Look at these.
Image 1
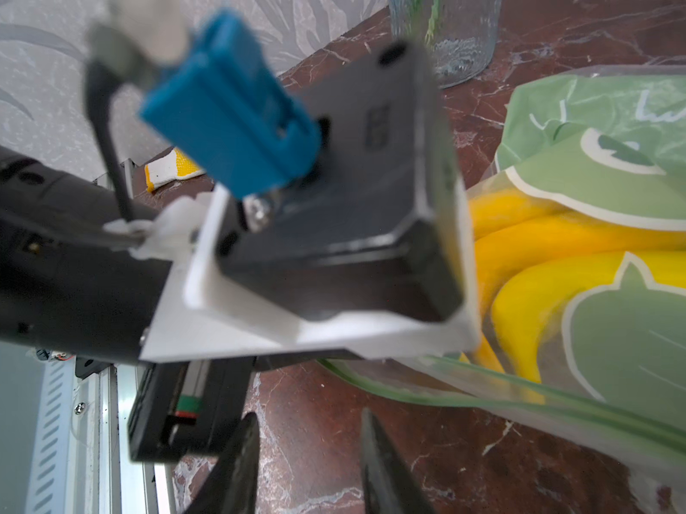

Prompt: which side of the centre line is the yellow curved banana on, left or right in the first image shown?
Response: right

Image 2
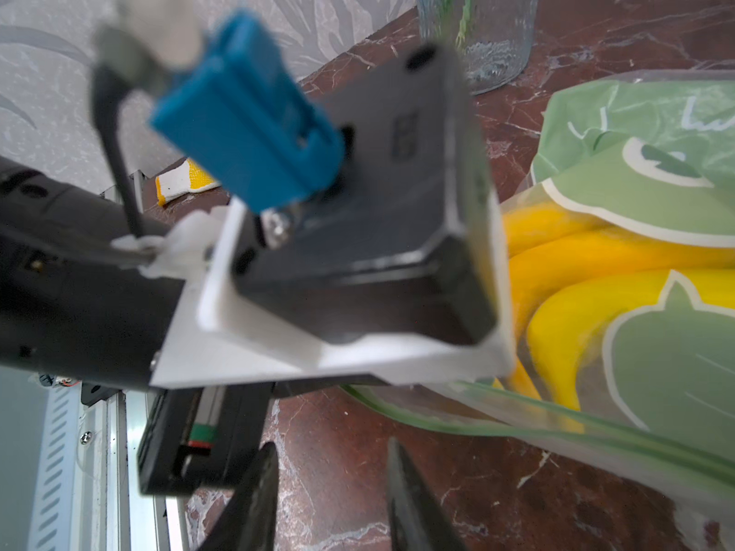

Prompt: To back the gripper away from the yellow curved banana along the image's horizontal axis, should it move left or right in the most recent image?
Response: left

